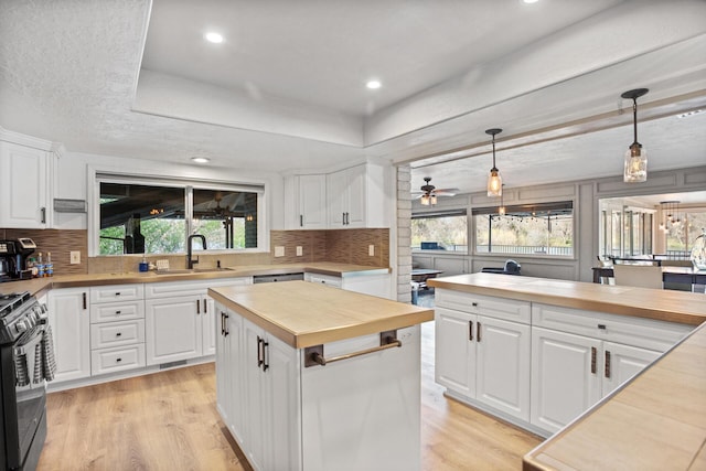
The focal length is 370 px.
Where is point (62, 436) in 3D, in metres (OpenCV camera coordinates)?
(-1.88, 1.30, 2.38)

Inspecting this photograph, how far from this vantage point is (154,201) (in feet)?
13.5

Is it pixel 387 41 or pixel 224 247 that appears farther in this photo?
pixel 224 247

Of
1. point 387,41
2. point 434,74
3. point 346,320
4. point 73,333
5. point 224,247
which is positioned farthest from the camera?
point 224,247

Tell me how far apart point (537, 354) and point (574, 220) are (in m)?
5.90

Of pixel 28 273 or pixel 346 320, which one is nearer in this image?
pixel 346 320

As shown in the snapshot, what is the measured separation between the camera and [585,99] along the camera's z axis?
226cm

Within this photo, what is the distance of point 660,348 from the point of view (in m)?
1.79

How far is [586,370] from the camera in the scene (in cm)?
203

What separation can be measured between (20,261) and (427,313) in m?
3.46

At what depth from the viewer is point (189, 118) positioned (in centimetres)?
260

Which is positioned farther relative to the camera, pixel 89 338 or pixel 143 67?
pixel 89 338

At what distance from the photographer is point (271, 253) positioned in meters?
4.78

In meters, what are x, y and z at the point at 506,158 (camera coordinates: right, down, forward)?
(2.11, -1.06, 5.05)

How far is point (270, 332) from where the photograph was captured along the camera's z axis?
1.58 metres

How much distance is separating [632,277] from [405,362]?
2.33 meters

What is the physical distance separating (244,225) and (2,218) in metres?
2.29

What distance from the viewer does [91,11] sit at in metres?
1.40

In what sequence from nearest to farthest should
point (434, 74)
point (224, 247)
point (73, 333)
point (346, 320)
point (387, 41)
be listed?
point (346, 320), point (387, 41), point (434, 74), point (73, 333), point (224, 247)

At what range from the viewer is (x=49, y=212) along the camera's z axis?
3.27 m

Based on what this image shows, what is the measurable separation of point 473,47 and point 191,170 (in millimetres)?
3290

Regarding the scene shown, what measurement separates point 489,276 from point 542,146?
7.49 feet

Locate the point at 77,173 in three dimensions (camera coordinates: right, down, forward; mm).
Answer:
(-2709, -608, 3621)
